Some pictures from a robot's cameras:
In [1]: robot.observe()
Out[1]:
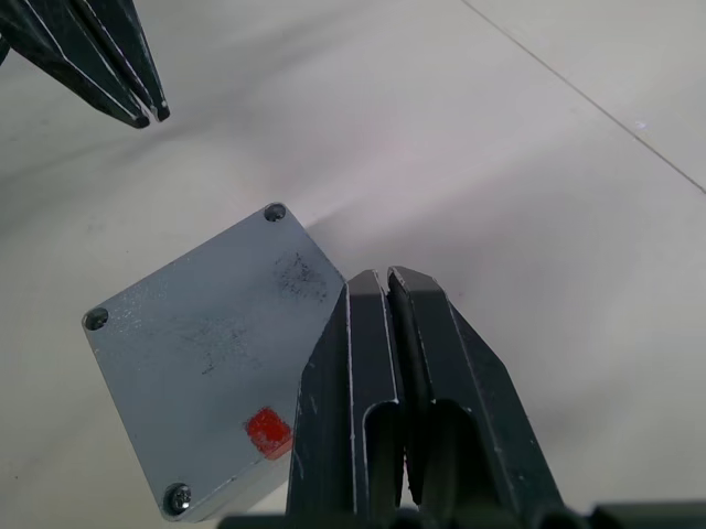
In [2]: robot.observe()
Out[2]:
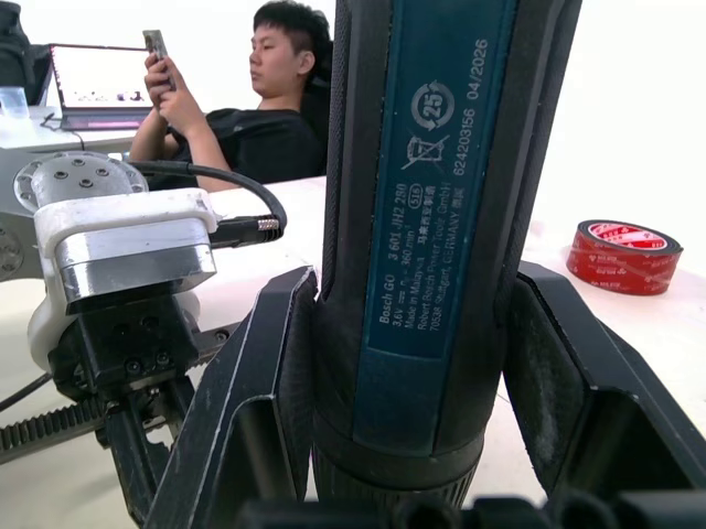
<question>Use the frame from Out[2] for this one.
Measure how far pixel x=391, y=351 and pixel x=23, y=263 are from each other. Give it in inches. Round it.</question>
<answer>7 inches</answer>
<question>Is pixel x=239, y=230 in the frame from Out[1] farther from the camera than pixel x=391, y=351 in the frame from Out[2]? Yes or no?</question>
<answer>yes</answer>
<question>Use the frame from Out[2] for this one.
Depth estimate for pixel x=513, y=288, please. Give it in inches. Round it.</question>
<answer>3 inches</answer>
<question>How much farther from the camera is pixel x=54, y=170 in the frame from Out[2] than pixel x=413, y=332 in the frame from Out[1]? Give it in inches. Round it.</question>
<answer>4 inches</answer>
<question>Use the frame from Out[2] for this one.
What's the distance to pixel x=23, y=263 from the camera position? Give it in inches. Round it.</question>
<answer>7 inches</answer>
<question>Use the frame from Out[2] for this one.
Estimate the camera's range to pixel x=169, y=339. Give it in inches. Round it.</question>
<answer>6 inches</answer>
